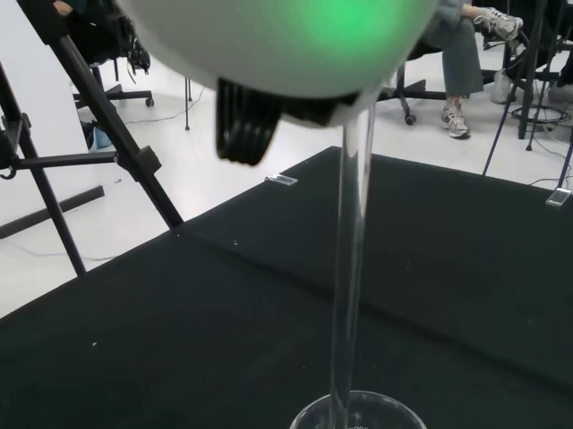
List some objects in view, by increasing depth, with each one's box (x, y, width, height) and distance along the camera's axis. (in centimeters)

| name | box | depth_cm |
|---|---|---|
| black metal tripod | [0, 0, 183, 276] | 76.5 |
| white sneaker | [475, 8, 49, 33] | 293.4 |
| white sneaker | [441, 104, 30, 35] | 298.0 |
| white sneaker | [491, 70, 22, 35] | 347.1 |
| black office chair | [378, 42, 68, 84] | 349.7 |
| black office chair | [65, 2, 90, 107] | 358.5 |

